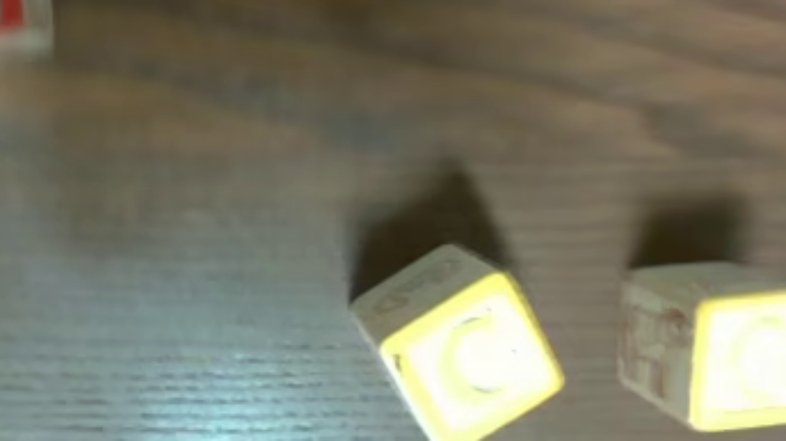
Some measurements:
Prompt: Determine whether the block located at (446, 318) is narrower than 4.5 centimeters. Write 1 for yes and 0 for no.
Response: 1

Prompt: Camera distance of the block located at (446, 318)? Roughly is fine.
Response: approx. 0.15 meters

